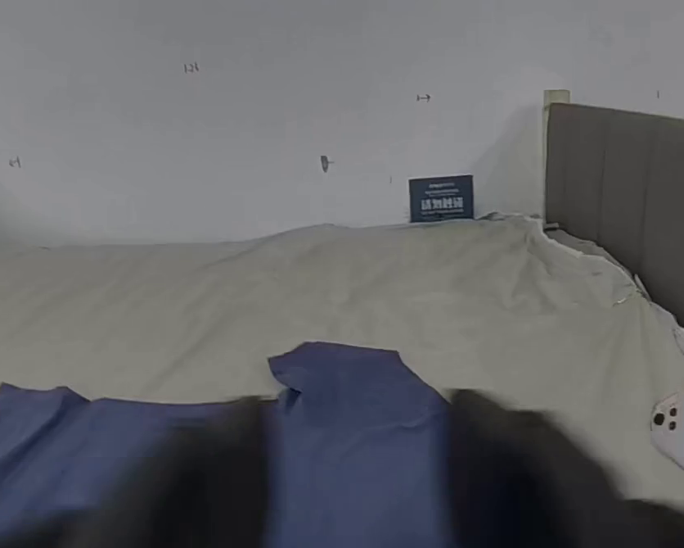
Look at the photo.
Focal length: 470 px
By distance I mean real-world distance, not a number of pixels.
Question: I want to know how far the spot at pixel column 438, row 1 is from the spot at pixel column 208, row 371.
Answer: 101.7 cm

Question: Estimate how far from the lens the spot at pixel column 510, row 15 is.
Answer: 103.6 cm

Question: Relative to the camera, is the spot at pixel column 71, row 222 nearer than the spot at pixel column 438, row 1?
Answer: No

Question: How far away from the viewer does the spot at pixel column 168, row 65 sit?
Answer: 109.8 cm

